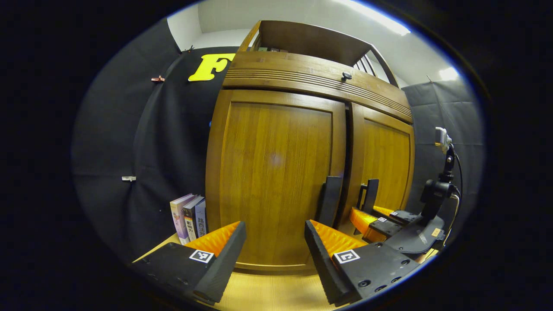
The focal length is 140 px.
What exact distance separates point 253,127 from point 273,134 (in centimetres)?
4.2

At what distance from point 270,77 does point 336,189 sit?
0.962 feet

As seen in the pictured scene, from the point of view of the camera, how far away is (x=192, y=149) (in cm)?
66.0

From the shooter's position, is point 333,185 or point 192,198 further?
point 192,198

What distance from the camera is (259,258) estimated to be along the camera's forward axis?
264mm

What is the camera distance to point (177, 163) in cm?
63.8

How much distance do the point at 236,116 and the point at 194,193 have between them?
2.094 ft

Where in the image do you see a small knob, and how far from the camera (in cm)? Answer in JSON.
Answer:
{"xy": [347, 76], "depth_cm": 24.8}

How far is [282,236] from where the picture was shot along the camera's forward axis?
0.263 m

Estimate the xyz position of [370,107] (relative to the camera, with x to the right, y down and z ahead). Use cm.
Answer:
(24.6, -14.6, 27.2)

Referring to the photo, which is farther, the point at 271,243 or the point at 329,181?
the point at 271,243

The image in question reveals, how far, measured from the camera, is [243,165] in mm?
261

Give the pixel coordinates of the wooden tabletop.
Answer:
[268, 294]

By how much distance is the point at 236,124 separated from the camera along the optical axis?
0.260 metres

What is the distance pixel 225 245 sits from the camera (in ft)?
0.303

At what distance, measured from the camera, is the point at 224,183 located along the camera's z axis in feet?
0.841

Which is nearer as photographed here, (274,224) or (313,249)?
(313,249)

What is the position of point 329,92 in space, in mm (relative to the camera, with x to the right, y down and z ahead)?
(125, -168, 265)

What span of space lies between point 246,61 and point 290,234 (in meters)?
0.478
